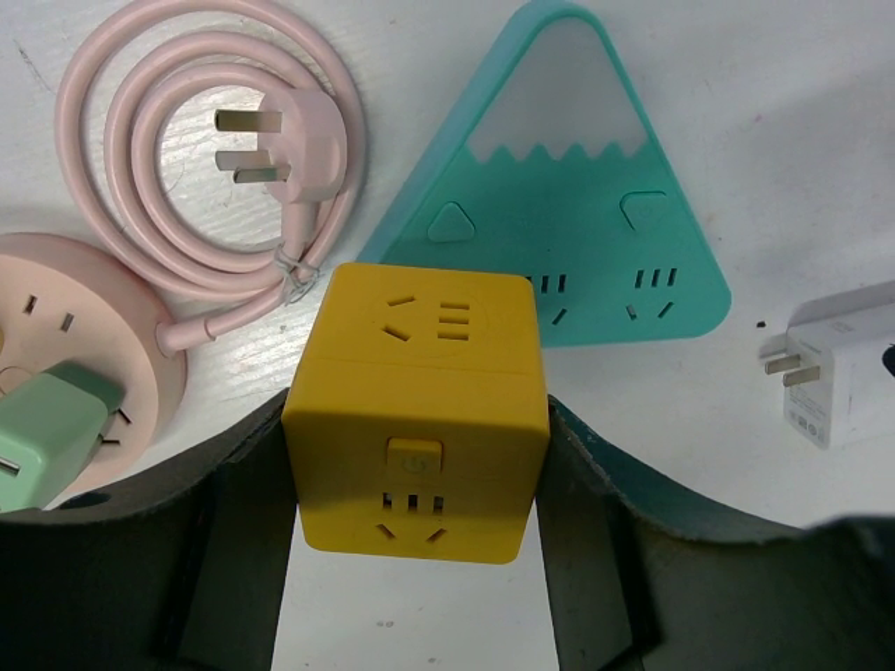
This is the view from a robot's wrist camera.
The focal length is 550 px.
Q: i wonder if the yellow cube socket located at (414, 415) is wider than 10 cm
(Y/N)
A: N
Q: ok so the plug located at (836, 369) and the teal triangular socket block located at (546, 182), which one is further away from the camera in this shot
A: The plug
